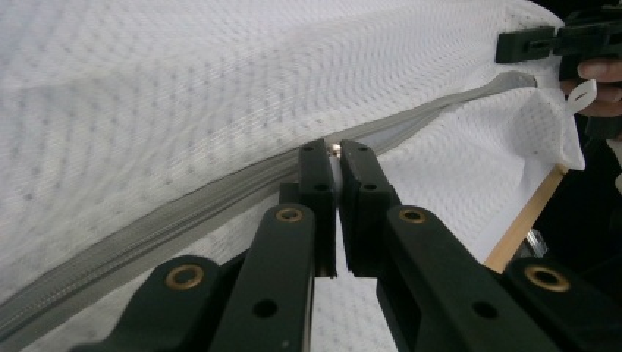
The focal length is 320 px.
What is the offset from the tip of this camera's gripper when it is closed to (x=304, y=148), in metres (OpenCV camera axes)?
(-0.007, -0.005, 0.010)

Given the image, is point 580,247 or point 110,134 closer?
point 110,134

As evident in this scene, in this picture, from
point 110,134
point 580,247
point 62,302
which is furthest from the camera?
point 580,247

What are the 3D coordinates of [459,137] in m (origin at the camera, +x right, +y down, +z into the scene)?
(0.096, -0.025, 0.205)

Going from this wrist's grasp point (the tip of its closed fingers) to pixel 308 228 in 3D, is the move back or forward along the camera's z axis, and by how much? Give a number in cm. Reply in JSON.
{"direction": "back", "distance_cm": 3.5}

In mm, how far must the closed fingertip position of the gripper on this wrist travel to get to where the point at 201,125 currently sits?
55

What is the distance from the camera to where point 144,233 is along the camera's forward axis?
0.090m

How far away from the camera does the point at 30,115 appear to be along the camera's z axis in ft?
0.329

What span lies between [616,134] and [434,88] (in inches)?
8.24

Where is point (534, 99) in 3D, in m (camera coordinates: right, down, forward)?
(0.167, -0.058, 0.236)

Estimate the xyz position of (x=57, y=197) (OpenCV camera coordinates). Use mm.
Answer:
(-76, 6, 94)

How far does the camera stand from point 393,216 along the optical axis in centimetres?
7.5

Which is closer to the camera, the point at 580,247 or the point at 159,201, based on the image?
the point at 159,201

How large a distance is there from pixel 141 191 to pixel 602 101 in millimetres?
350

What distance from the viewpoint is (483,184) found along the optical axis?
22.1 cm

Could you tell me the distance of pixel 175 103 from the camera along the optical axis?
0.126 meters

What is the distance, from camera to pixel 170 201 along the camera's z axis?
0.095 metres

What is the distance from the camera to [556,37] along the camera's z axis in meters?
0.235

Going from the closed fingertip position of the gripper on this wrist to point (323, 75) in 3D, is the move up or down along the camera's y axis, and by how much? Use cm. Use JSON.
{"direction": "up", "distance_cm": 4.6}

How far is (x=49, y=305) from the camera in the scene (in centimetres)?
7.6

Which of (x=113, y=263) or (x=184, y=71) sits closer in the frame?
(x=113, y=263)

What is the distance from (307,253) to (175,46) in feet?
0.377

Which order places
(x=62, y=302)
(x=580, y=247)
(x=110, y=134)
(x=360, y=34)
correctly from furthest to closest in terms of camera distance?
(x=580, y=247) → (x=360, y=34) → (x=110, y=134) → (x=62, y=302)

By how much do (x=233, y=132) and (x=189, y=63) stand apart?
0.125 ft

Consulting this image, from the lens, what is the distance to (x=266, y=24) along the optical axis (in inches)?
6.36

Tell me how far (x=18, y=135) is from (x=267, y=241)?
0.090 meters
